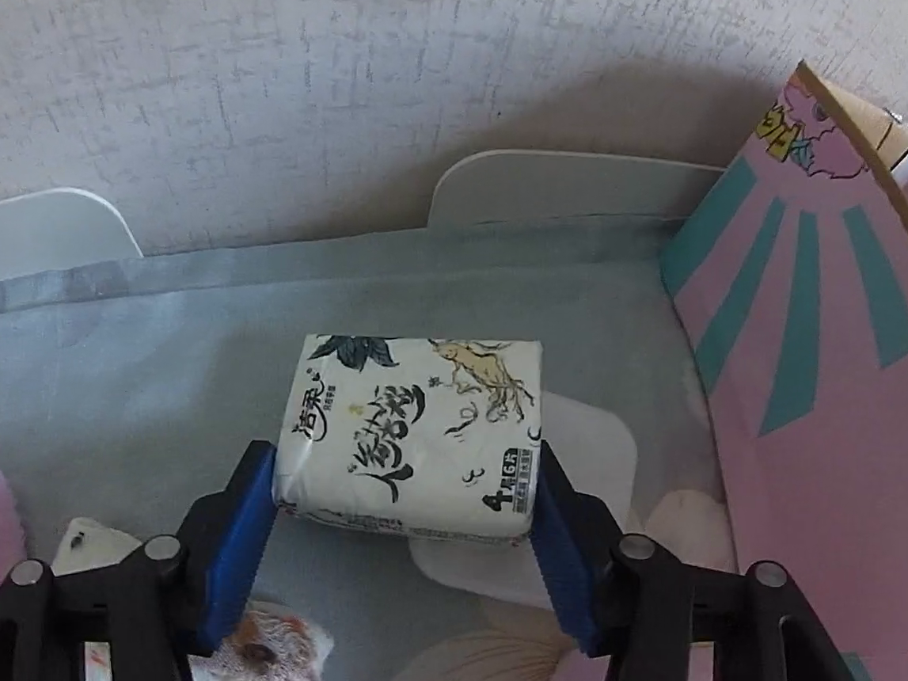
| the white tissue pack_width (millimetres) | 58 |
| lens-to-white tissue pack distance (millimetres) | 103 |
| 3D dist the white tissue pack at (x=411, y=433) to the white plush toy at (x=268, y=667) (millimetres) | 61 |
